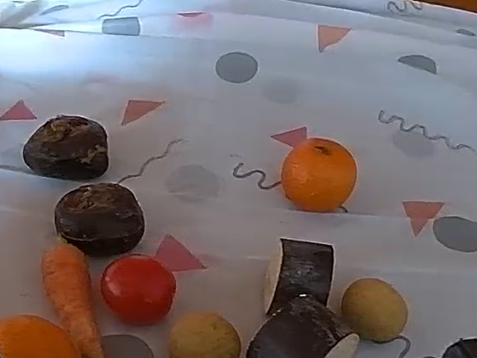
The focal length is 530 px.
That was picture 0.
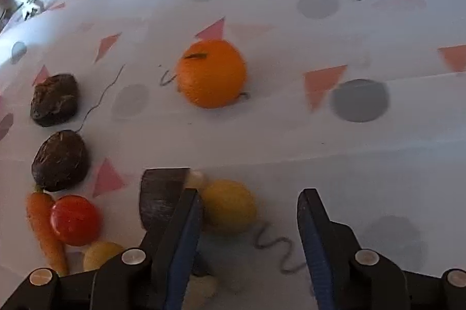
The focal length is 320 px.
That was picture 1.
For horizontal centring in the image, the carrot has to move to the right.
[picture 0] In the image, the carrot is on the left.
